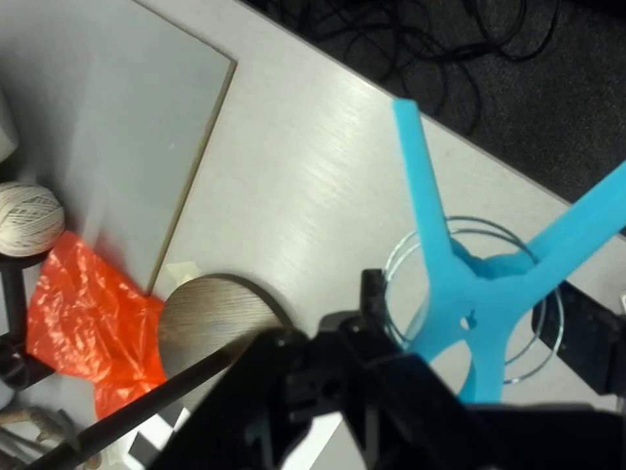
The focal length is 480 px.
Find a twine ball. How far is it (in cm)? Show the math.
Position in the image: (18, 211)
Edges: (18, 182), (18, 256)
Apparent size = 256 - 182 = 74 px
Actual size ≈ 7.9 cm
Distance = focal length * actual size / apparent size = 480 * 7.9 / 74 = 51.2 cm
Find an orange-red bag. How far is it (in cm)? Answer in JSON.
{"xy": [94, 320], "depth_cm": 53.1}
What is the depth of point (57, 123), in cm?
53.2
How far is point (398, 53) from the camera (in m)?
1.148
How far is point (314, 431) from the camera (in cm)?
48.2
